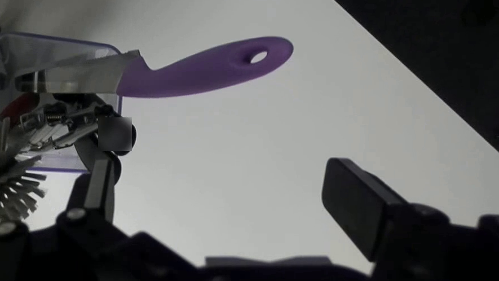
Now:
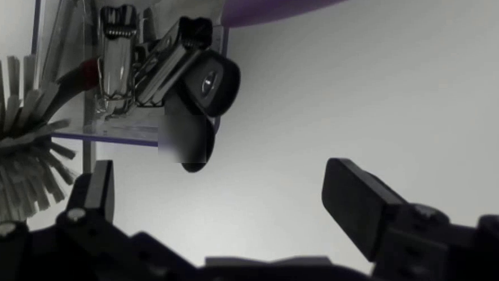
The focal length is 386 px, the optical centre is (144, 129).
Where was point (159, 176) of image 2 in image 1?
[56, 192]
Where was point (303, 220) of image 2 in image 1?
[163, 218]
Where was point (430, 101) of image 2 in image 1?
[238, 132]
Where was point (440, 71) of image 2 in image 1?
[242, 112]
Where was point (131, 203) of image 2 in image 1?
[32, 216]
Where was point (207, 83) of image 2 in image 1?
[116, 135]
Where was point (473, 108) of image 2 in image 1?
[261, 136]
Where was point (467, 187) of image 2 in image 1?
[259, 187]
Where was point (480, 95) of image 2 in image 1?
[264, 128]
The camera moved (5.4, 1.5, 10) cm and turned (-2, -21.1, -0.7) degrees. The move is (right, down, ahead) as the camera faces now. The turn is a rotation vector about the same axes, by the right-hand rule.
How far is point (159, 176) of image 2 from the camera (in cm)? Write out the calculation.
In image 1: (56, 192)
Lens distortion: small
Without the rotation = (56, 192) rotated by (2, 21.1, 0.7) degrees = (199, 177)
Parallax in x = 199 − 159 = 40 px
Pixels from centre = 199 − 144 = 55 px
Depth = (focal length × move right − pixels from centre × move ahead) ÷ parallax = (386 × 5.4 − 55 × 10) ÷ 40 = (2084.4 − 550) ÷ 40 = 1534.4 ÷ 40 = 38.4 cm
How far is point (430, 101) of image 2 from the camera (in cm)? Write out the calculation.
In image 1: (238, 132)
Lens distortion: small
Without the rotation = (238, 132) rotated by (2, 21.1, 0.7) degrees = (412, 120)
Parallax in y = 120 − 101 = 19 px
Pixels from centre = 120 − 129 = -9 px
Depth = (focal length × move down − pixels from centre × move ahead) ÷ parallax = (386 × 1.5 − (-9) × 10) ÷ 19 = (579 − (-90)) ÷ 19 = 669 ÷ 19 = 35.2 cm
